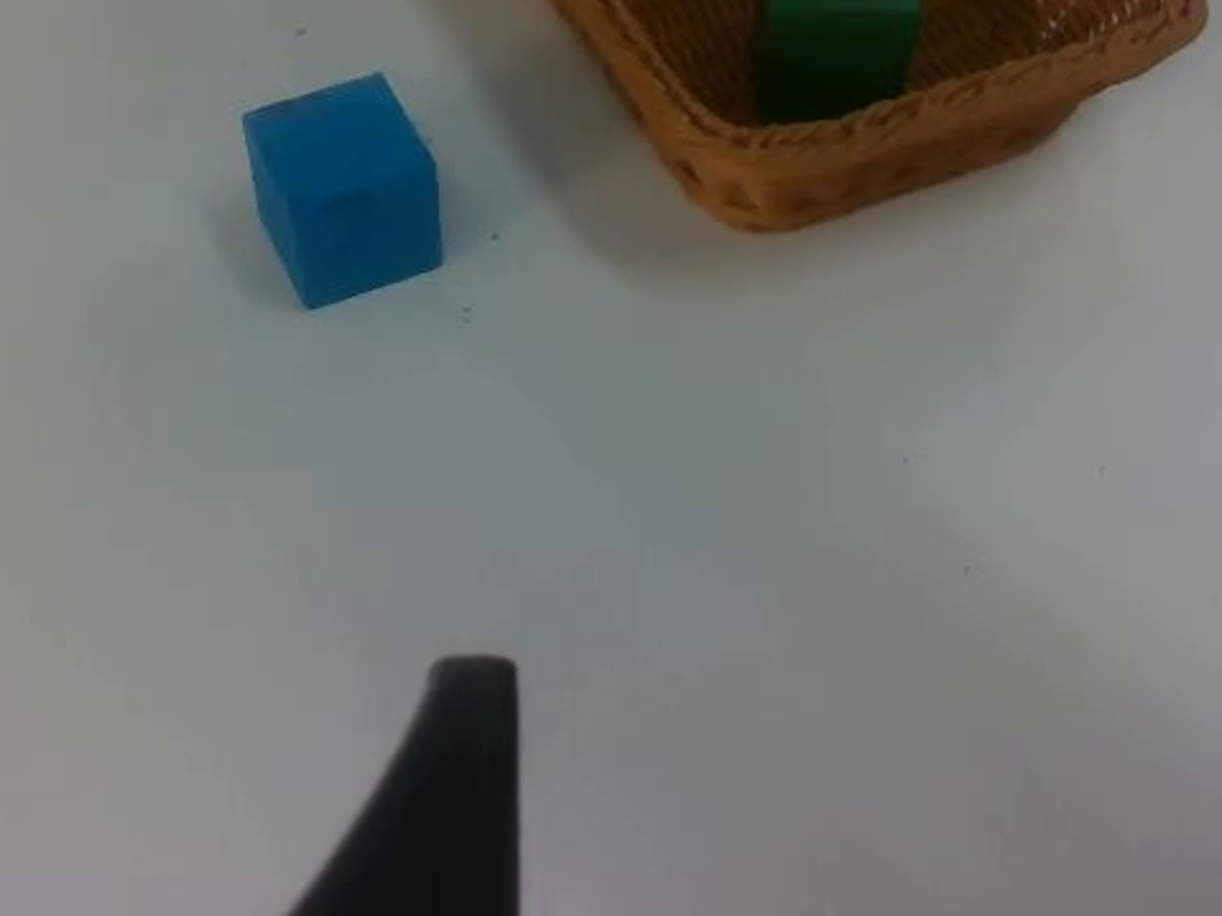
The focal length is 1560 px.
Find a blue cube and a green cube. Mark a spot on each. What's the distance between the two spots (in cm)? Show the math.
Blue cube: pixel (348, 187), depth ≈ 48.8 cm
Green cube: pixel (840, 24), depth ≈ 52.2 cm
Gap in the image plane ≈ 17.1 cm
Depth gap = 52.2 - 48.8 = 3.4 cm
Straight-line distance = √(gap in the image plane² + depth gap²) = √(17.1² + 3.4²) = 17.4 cm
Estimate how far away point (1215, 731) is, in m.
0.42
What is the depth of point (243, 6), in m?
0.62
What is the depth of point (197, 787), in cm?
41.5
